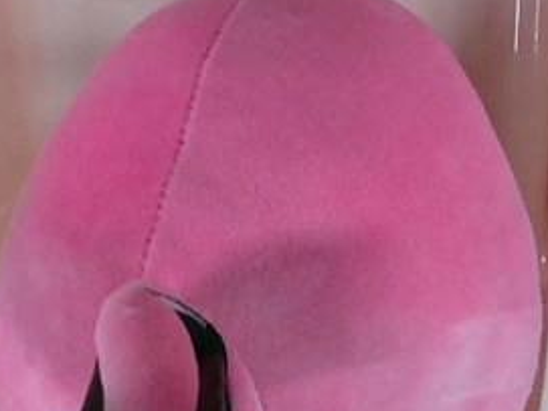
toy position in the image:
(286, 213)
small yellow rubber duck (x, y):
No small yellow rubber duck in this image.
